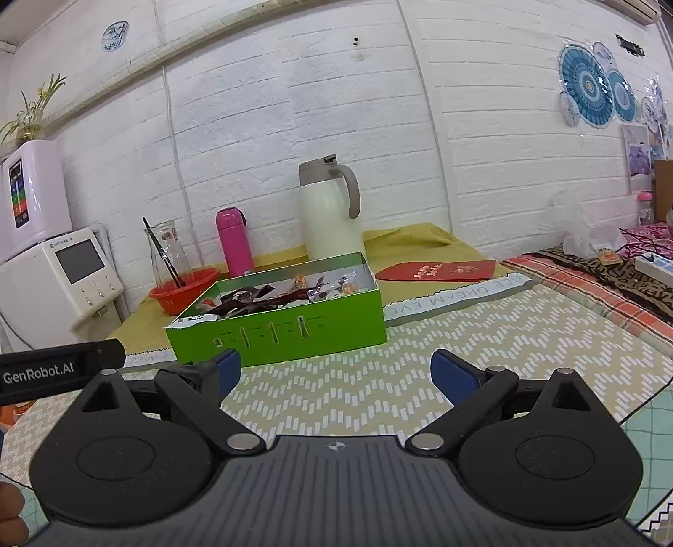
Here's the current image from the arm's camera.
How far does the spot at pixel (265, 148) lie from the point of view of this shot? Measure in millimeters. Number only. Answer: 730
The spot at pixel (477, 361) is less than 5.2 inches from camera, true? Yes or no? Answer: No
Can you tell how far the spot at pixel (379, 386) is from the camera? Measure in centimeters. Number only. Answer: 29.5
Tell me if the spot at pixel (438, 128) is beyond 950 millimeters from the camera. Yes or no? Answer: No
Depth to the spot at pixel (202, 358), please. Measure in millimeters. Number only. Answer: 375
